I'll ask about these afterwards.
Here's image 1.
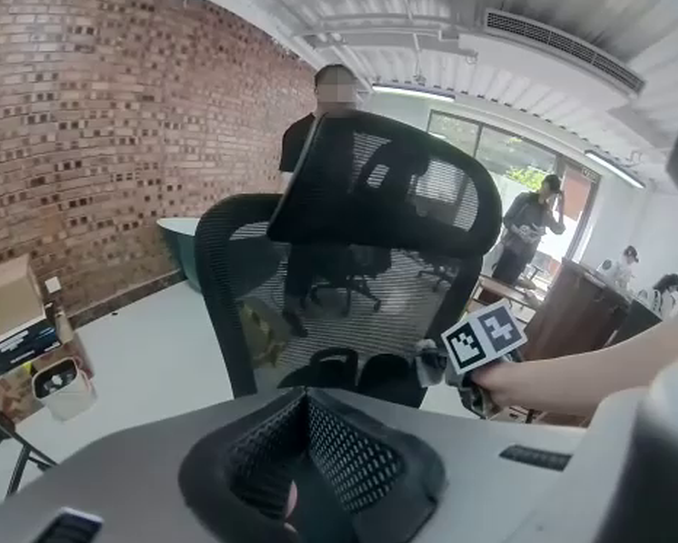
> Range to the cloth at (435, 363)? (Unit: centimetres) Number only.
36.2
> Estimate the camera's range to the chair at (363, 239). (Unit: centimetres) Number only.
24.9
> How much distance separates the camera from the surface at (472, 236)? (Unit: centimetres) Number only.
29.2
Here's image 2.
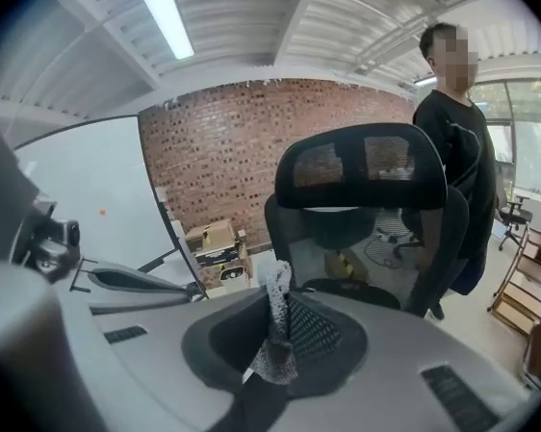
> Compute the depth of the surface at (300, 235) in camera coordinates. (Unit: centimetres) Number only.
37.4
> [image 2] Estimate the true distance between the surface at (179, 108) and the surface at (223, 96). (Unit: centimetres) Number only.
56.3
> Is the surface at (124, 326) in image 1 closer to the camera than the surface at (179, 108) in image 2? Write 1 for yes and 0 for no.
1
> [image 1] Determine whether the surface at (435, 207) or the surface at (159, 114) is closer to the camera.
surface at (435, 207)
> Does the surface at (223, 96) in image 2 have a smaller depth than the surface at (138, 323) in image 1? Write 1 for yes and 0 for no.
0
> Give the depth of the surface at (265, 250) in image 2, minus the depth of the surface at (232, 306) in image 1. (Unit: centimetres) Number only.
176.6
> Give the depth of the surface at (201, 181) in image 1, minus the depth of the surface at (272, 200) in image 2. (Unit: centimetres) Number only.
106.7
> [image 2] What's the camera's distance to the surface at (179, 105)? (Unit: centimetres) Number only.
137.2
